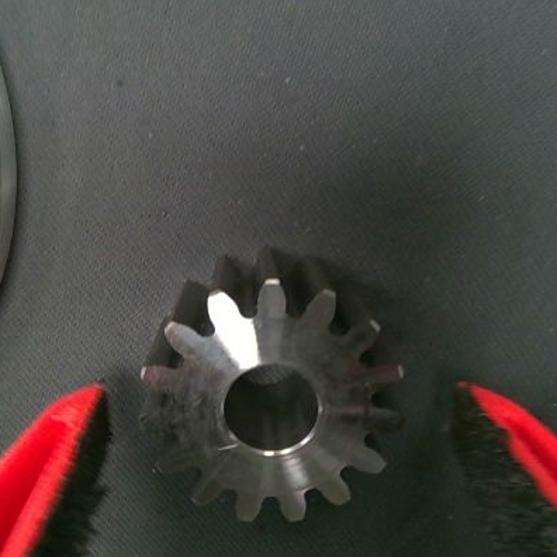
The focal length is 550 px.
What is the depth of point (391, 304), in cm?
10.5
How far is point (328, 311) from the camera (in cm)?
8.2
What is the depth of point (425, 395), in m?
0.110
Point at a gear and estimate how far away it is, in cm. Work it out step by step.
Position in the image: (259, 402)
Edges: (177, 305), (341, 469)
Size in the image = sqrt((341 - 177)^2 + (469 - 305)^2) = 232 px
Actual size ≈ 3.8 cm
Distance = focal length * actual size / size in the image = 550 * 3.8 / 232 = 9.0 cm
